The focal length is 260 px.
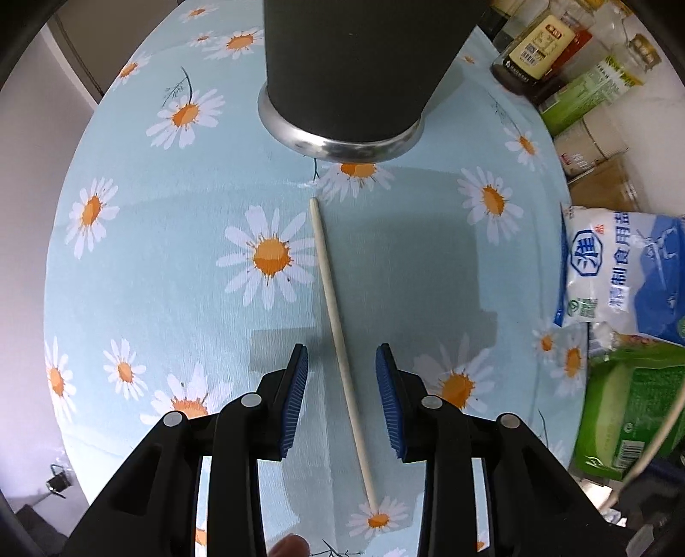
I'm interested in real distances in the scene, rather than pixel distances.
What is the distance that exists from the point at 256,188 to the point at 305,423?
0.437ft

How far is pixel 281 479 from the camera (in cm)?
12.0

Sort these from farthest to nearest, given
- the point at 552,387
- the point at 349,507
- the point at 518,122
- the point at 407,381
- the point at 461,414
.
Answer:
the point at 518,122
the point at 552,387
the point at 349,507
the point at 407,381
the point at 461,414

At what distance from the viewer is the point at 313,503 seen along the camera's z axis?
0.121m

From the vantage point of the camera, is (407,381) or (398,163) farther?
(398,163)

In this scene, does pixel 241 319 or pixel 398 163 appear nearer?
pixel 241 319

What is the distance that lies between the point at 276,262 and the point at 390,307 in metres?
0.065

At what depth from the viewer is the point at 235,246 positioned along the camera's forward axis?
13.3cm

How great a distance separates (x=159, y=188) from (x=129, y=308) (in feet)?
0.249

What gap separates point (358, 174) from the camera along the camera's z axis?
149 mm

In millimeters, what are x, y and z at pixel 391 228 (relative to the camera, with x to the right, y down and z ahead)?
(27, -33, 148)

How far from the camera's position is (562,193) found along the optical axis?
18.0 cm

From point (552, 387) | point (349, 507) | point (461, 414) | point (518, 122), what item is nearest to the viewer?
point (461, 414)

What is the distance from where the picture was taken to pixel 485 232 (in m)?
0.159

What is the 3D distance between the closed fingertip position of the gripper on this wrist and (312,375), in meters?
0.020

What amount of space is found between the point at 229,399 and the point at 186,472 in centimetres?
7.5

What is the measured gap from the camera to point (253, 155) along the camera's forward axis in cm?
14.1

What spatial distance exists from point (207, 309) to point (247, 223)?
51mm

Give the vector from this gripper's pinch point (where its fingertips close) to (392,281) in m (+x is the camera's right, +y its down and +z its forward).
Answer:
(0.026, -0.038, 0.014)

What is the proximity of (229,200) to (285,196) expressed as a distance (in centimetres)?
3.3

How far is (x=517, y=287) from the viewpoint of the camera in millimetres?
159

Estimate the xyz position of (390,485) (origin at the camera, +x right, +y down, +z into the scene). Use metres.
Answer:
(0.028, 0.123, 0.129)

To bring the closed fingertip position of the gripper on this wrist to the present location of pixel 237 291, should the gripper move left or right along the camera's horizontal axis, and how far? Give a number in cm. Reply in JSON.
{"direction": "left", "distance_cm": 5.6}

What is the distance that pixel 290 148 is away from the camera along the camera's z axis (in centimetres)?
14.5

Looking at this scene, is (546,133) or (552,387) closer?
(552,387)

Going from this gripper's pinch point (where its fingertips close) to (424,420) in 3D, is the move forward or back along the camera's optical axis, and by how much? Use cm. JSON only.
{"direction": "back", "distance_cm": 5.8}

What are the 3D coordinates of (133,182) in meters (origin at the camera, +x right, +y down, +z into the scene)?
(-0.142, -0.070, 0.126)
